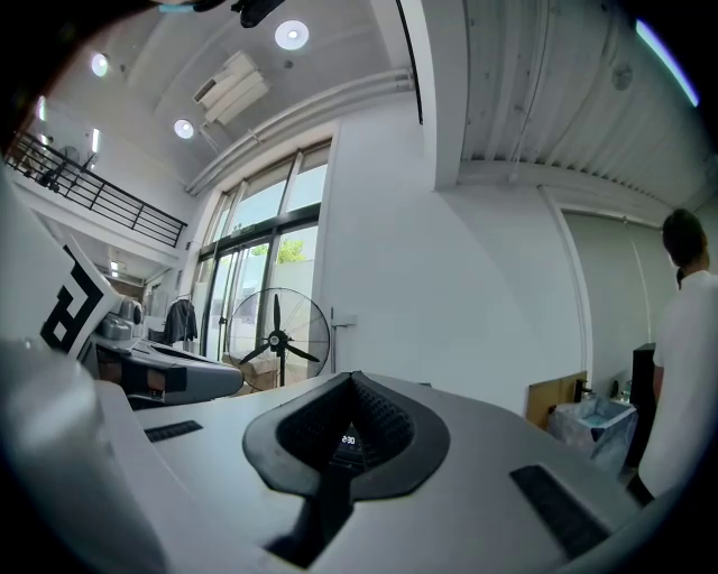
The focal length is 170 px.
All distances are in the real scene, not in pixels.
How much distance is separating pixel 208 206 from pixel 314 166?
2.802m

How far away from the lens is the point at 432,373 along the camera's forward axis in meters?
1.037

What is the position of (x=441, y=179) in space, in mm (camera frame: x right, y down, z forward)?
(723, -926, 1240)

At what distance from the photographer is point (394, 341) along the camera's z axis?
116.7 centimetres

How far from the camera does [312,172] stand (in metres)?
2.359

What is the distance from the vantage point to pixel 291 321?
1.307m

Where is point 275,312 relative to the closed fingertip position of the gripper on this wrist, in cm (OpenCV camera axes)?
(-58.1, 12.8, 103.4)

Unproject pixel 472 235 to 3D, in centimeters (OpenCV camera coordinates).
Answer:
(91.2, -40.5, 116.8)

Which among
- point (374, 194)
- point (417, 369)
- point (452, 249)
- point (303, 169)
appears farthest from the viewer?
point (303, 169)

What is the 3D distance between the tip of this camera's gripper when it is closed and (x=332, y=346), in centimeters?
123.8

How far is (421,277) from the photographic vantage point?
1.217 m

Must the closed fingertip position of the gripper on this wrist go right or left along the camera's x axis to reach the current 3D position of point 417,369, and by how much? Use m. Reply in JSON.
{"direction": "right", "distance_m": 0.423}

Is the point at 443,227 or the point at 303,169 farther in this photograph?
the point at 303,169

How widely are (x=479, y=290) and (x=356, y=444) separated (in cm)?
119.0

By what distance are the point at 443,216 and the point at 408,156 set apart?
0.874 metres

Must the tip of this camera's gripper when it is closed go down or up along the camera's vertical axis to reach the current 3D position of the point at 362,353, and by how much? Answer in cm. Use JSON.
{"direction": "down", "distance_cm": 44.1}

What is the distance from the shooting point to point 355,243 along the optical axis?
1445 mm

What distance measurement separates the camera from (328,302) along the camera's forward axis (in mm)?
1389

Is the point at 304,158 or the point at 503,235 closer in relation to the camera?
the point at 503,235

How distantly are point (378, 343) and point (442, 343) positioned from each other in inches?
17.74

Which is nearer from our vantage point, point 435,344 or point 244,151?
point 435,344

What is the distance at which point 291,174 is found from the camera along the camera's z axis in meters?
2.436

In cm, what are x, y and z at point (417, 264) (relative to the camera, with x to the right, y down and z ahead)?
(45.8, -17.5, 124.8)

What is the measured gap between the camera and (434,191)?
134.7 cm

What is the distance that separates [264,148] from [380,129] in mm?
2424

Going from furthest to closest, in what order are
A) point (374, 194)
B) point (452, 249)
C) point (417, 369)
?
1. point (374, 194)
2. point (452, 249)
3. point (417, 369)

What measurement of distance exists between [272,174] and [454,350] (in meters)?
3.970
